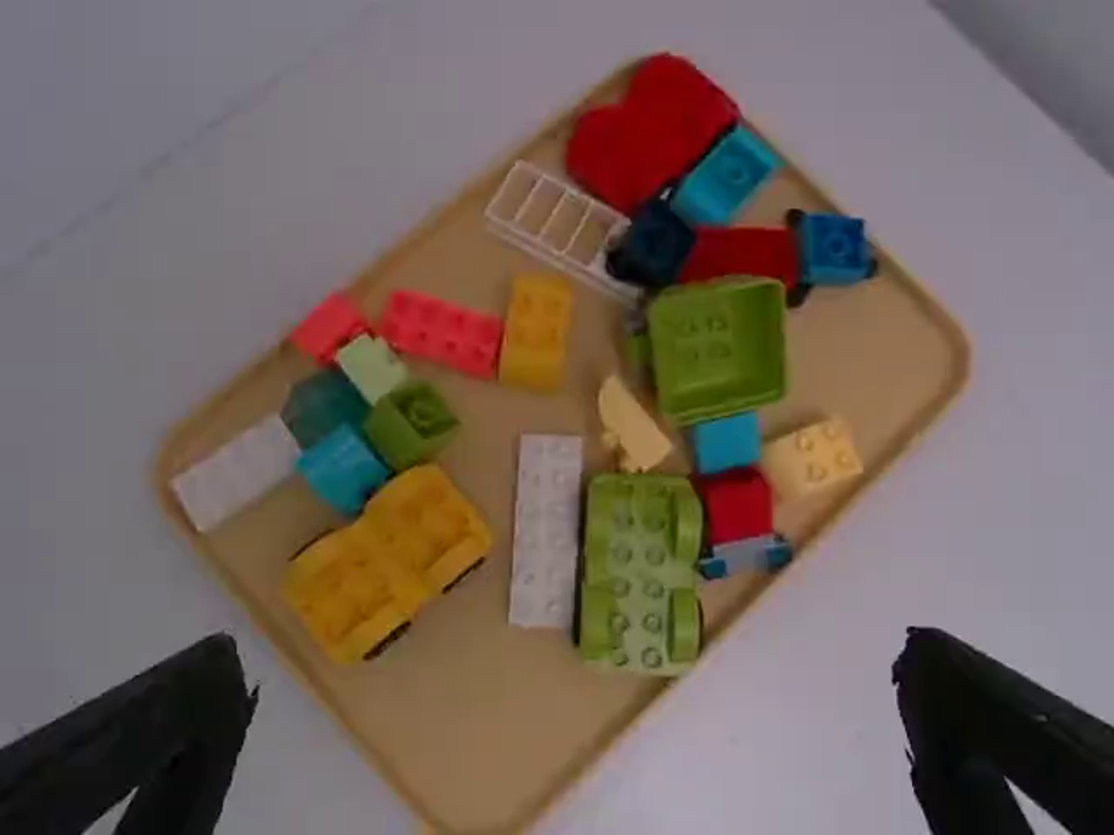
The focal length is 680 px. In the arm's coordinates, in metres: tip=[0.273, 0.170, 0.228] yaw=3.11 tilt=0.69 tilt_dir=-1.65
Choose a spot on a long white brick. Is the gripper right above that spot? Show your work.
Long white brick: at (549, 531)
Where the gripper would land: (553, 610)
Gap right in the picture: about -0.002 m
Gap up in the picture: about 0.038 m
Picture right, in the arm's axes = (cos(yaw), sin(yaw)) = (cos(3.11), sin(3.11)) = (-1.000, 0.032)
Picture up, in the arm's axes = (-sin(yaw), cos(yaw)) = (-0.032, -1.000)
Move = gap right * picture right + gap up * picture up = -0.002 * (-1.000, 0.032) + 0.038 * (-0.032, -1.000) = (0.001, -0.038) m
Target = tip + move = (0.273, 0.170) + (0.001, -0.038) = (0.274, 0.132) m
Length of the move = sqrt(0.001^2 + (-0.038)^2) = 0.038 m
Lined up (within 0.02 m)? 0.038 >= 0.02, so no
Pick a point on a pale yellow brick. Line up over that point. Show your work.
Pale yellow brick: at (813, 456)
Where the gripper would land: (553, 610)
Gap right in the picture: about 0.134 m
Gap up in the picture: about 0.075 m
Picture right, in the arm's axes = (cos(yaw), sin(yaw)) = (cos(3.11), sin(3.11)) = (-1.000, 0.032)
Picture up, in the arm's axes = (-sin(yaw), cos(yaw)) = (-0.032, -1.000)
Move = gap right * picture right + gap up * picture up = 0.134 * (-1.000, 0.032) + 0.075 * (-0.032, -1.000) = (-0.136, -0.071) m
Target = tip + move = (0.273, 0.170) + (-0.136, -0.071) = (0.137, 0.099) m
Length of the move = sqrt((-0.136)^2 + (-0.071)^2) = 0.153 m
Lined up before the move (within 0.02 m)? 0.153 >= 0.02, so no
